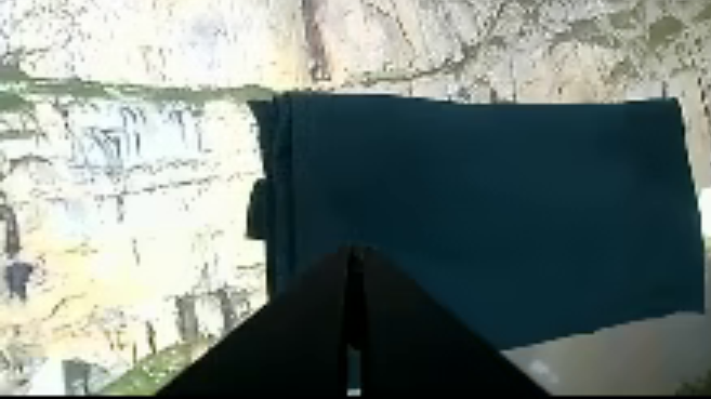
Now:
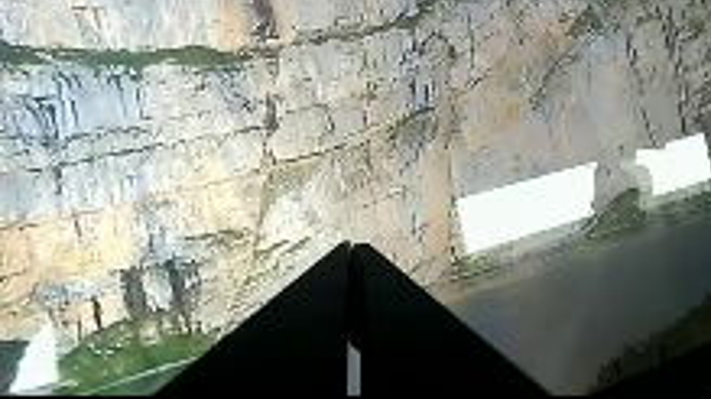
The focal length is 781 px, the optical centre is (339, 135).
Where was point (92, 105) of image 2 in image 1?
[155, 138]
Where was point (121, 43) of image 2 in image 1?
[184, 81]
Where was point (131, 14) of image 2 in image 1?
[194, 54]
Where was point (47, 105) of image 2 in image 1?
[112, 137]
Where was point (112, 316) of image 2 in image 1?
[165, 340]
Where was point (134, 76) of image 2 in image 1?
[195, 112]
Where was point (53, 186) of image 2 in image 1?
[115, 213]
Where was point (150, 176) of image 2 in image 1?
[207, 207]
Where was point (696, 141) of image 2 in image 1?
out of view
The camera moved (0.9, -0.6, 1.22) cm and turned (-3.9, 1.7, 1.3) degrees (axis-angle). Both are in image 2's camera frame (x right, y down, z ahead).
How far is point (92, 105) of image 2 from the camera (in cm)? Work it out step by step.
In image 1: (155, 138)
Lens distortion: small
Without the rotation = (155, 138) rotated by (3.9, -1.7, -1.3) degrees = (129, 89)
Parallax in x = 129 − 92 = 37 px
Pixels from centre = 129 − 339 = -210 px
Depth = (focal length × move right − pixels from centre × move ahead) / parallax = (781 × 0.9 − (-210) × 1.22) / 37 = (702.9 − (-256.2)) / 37 = 959.1 / 37 = 25.9 cm
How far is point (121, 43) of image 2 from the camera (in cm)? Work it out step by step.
In image 1: (184, 81)
Lens distortion: small
Without the rotation = (184, 81) rotated by (3.9, -1.7, -1.3) degrees = (157, 31)
Parallax in x = 157 − 121 = 36 px
Pixels from centre = 157 − 339 = -182 px
Depth = (focal length × move right − pixels from centre × move ahead) / parallax = (781 × 0.9 − (-182) × 1.22) / 36 = (702.9 − (-222.04)) / 36 = 924.94 / 36 = 25.7 cm
